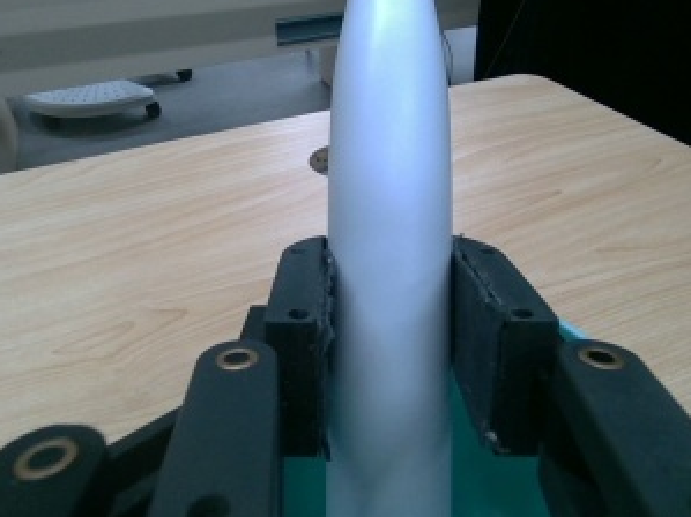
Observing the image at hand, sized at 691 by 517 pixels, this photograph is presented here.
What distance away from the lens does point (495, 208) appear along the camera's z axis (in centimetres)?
31.2

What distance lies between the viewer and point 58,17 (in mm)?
1055

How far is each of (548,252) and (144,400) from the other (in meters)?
0.219

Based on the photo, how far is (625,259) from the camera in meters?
0.277

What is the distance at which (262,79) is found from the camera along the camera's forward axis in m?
1.939

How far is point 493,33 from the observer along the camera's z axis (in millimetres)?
1192

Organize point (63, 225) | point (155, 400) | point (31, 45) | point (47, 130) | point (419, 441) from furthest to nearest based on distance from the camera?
1. point (47, 130)
2. point (31, 45)
3. point (63, 225)
4. point (155, 400)
5. point (419, 441)

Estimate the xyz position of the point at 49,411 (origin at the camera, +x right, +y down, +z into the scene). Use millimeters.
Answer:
(-121, 63, 201)

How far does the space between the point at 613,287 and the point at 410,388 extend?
0.218 metres

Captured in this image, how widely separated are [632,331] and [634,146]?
0.650ft

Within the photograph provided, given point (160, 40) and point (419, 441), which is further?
point (160, 40)

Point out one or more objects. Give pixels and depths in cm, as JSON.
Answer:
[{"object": "pale grey toothbrush handle", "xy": [389, 206], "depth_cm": 8.4}]

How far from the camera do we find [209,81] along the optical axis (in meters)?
1.909

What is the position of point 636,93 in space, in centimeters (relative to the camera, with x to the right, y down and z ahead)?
(59.6, -33.9, 102.9)

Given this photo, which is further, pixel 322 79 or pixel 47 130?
pixel 322 79

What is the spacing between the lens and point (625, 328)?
0.784ft

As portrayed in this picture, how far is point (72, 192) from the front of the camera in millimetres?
325

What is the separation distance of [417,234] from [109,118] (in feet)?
6.089
